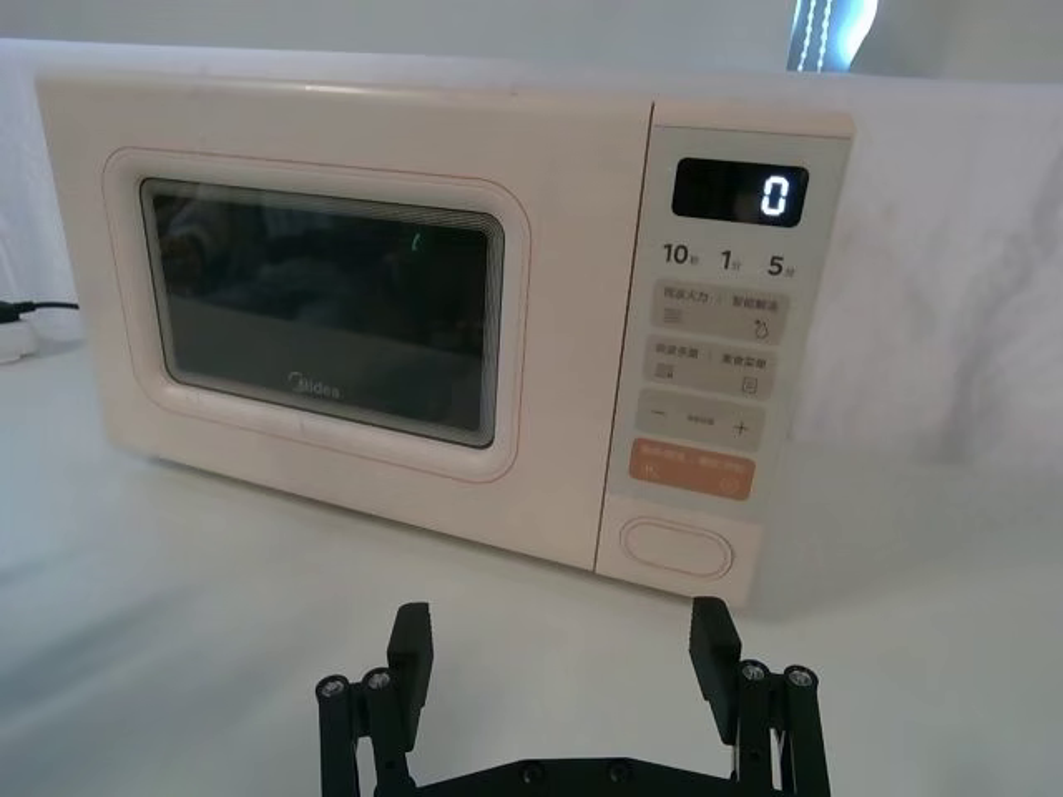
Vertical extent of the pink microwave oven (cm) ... 24.7
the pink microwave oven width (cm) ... 24.5
